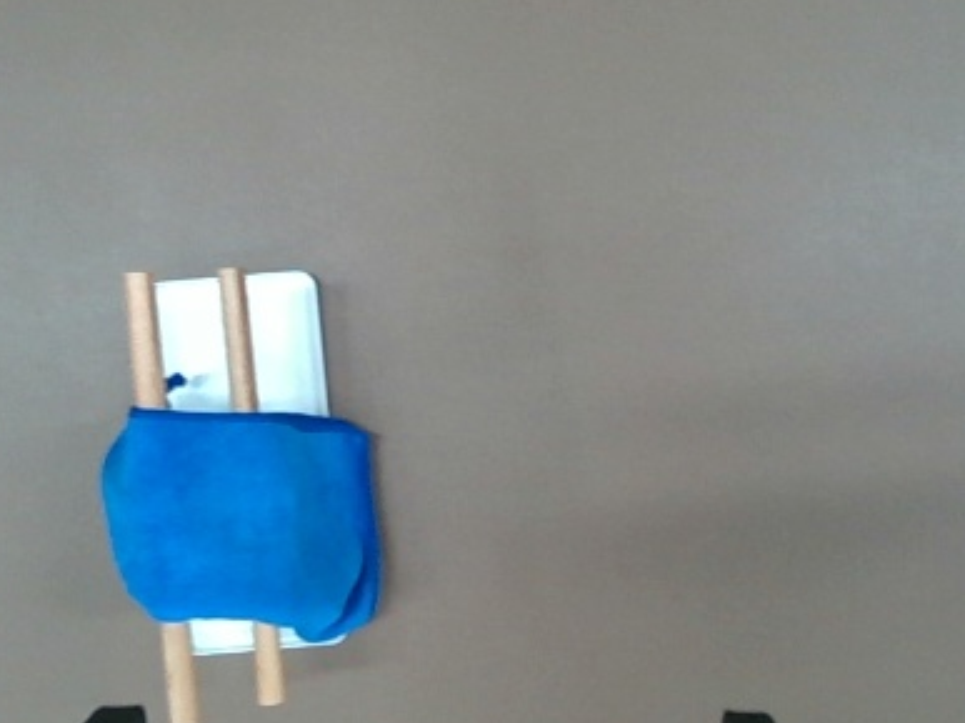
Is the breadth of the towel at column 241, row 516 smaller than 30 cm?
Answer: yes
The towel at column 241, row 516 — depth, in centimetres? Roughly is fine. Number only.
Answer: 53
